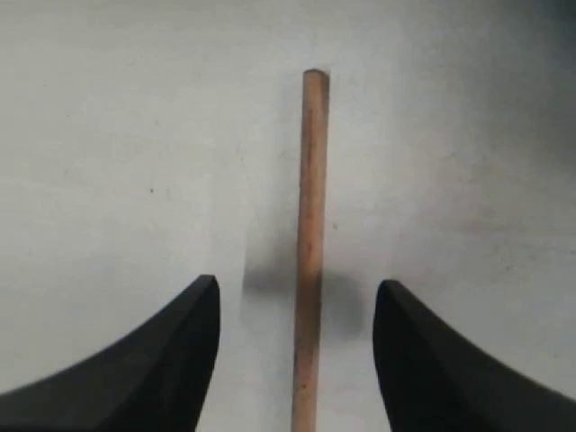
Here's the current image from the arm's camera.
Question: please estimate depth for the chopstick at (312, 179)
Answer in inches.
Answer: 5.1 in

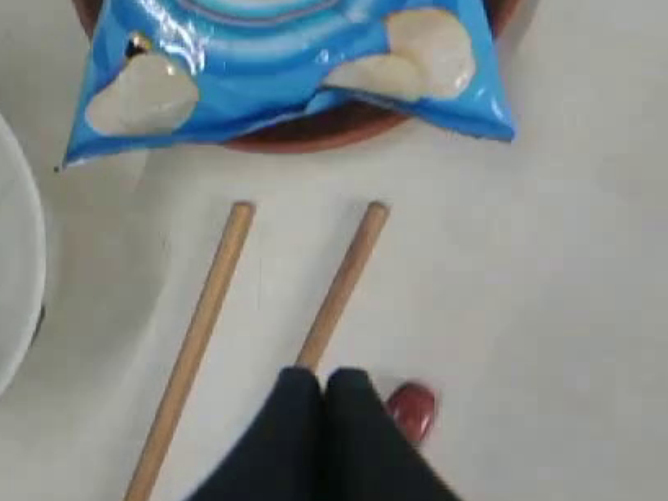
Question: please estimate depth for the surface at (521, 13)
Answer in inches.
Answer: 9.9 in

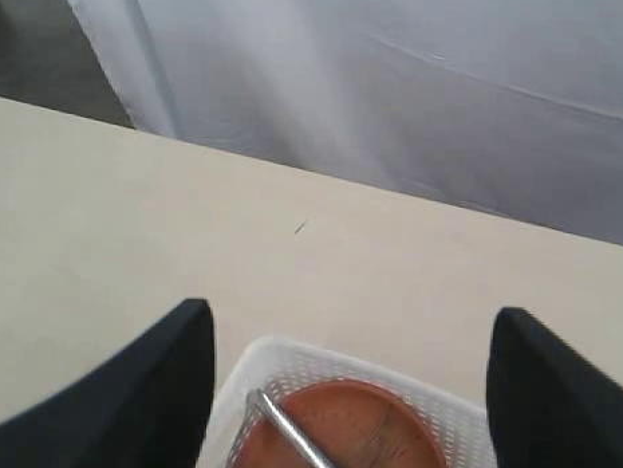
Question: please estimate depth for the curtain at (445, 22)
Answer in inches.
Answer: 31.8 in

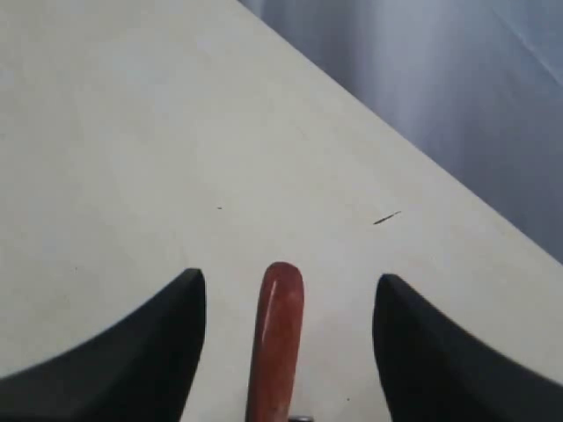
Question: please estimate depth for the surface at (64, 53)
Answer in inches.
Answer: 13.7 in

